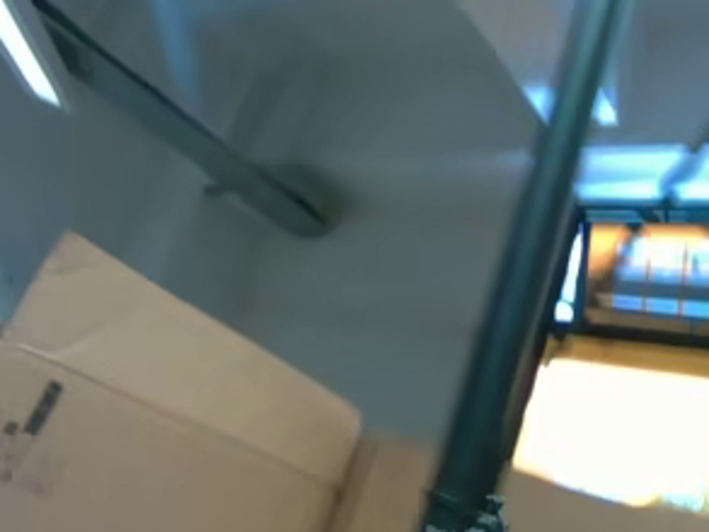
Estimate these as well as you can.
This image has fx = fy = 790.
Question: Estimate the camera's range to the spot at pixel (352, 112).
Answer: About 4385 mm

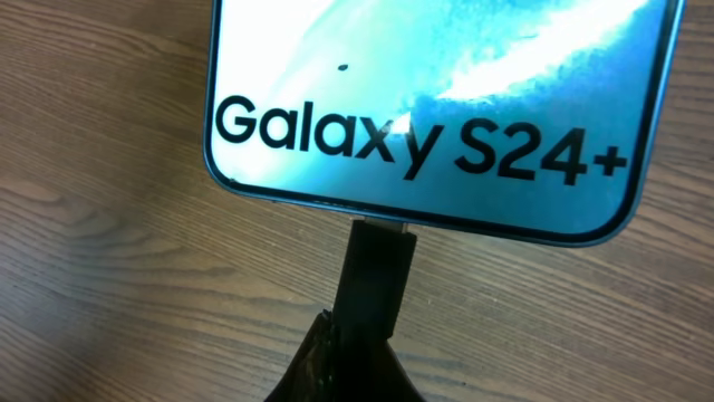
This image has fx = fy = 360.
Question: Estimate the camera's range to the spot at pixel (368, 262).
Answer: About 74 mm

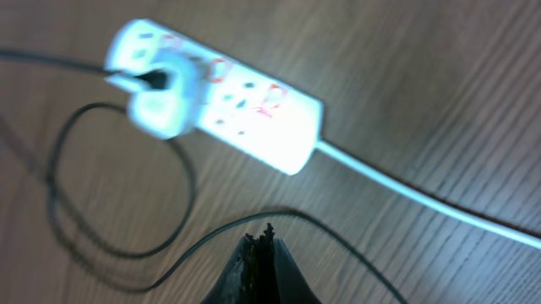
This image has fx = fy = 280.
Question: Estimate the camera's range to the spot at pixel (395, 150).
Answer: About 232 mm

